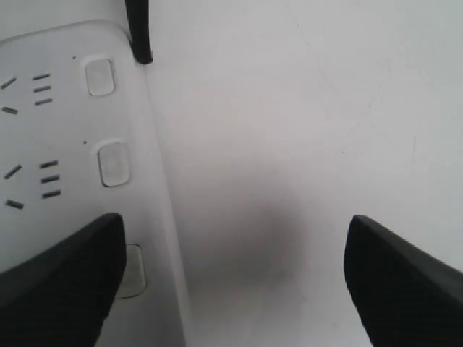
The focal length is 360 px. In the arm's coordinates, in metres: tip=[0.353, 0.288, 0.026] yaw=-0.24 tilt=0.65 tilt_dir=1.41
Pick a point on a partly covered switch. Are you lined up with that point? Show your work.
Partly covered switch: pixel (135, 271)
Spot straight below the gripper: (237, 260)
Offset right in the picture ≈ -0.038 m
Offset up in the picture ≈ -0.004 m
Picture right, in the arm's axes = (cos(yaw), sin(yaw)) = (cos(-0.24), sin(-0.24)) = (0.971, -0.238)
Picture up, in the arm's axes = (-sin(yaw), cos(yaw)) = (0.238, 0.971)
Move = offset right × picture right + offset up × picture up = -0.038 × (0.971, -0.238) + (-0.004) × (0.238, 0.971) = (-0.038, 0.005) m
Goal = tip + move = (0.353, 0.288) + (-0.038, 0.005) = (0.315, 0.293) m
Distance to move = √((-0.038)² + 0.005²) = 0.038 m
Lined up (within 0.02 m)? 0.038 ≥ 0.02, so no
